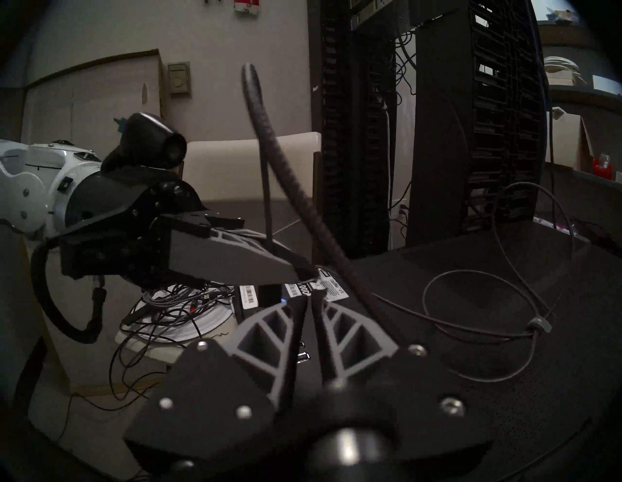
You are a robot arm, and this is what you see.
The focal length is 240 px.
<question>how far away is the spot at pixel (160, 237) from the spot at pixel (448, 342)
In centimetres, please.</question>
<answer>About 22.9 cm</answer>
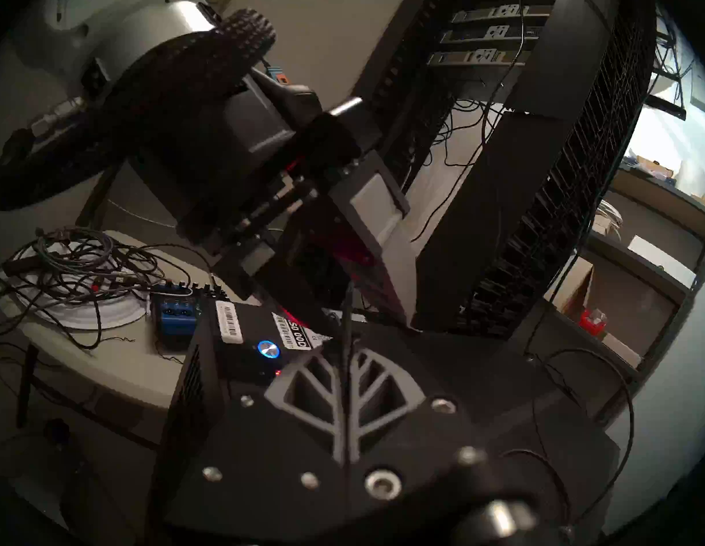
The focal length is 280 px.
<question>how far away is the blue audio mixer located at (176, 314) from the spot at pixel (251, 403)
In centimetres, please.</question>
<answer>About 42.3 cm</answer>
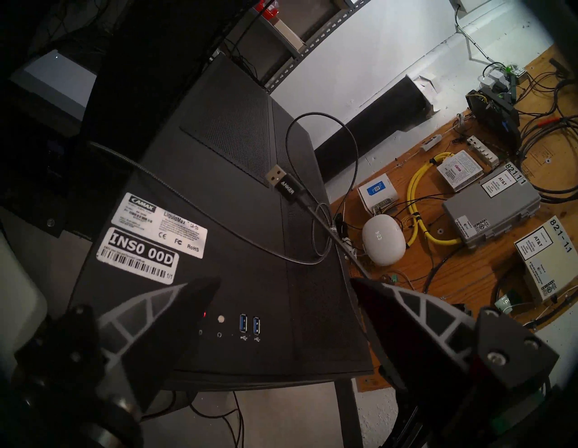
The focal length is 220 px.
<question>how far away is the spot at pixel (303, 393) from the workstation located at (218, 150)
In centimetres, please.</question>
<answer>About 112.0 cm</answer>
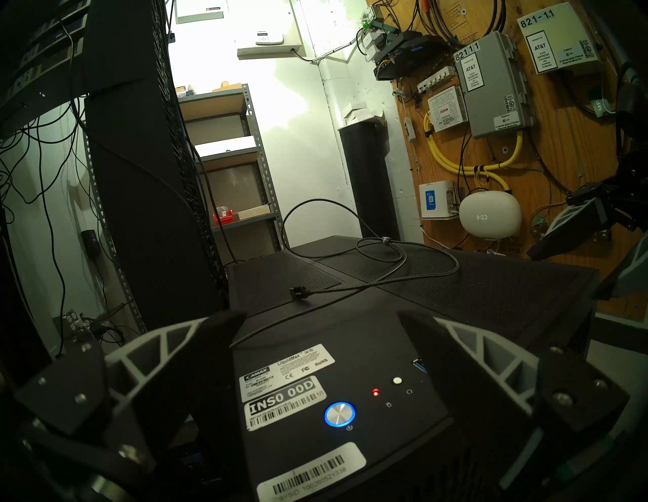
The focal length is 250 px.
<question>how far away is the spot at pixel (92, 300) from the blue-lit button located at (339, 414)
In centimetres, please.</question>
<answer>About 176.2 cm</answer>
